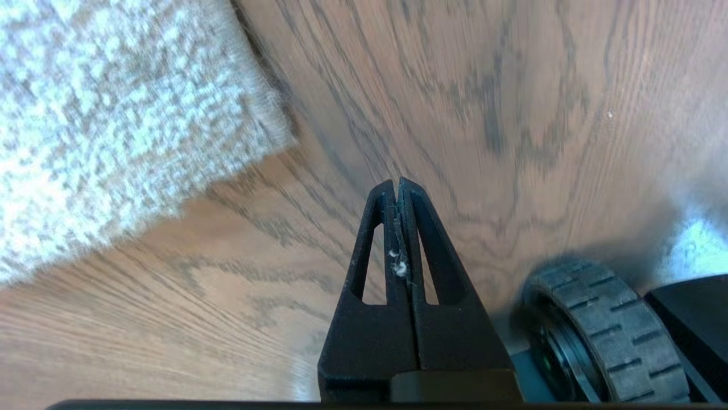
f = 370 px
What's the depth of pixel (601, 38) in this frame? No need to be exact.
Its depth is about 0.17 m.
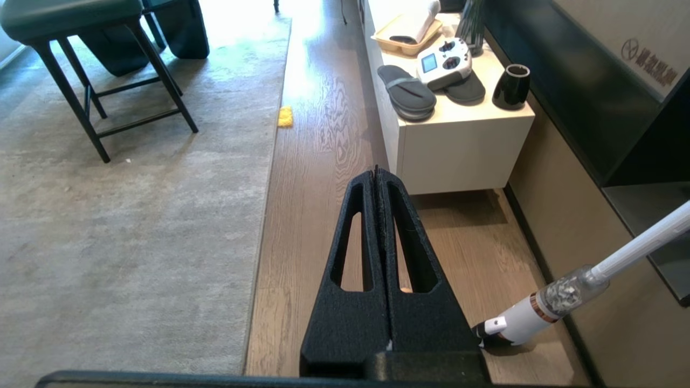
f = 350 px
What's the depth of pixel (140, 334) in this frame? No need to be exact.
Its depth is about 1.01 m.
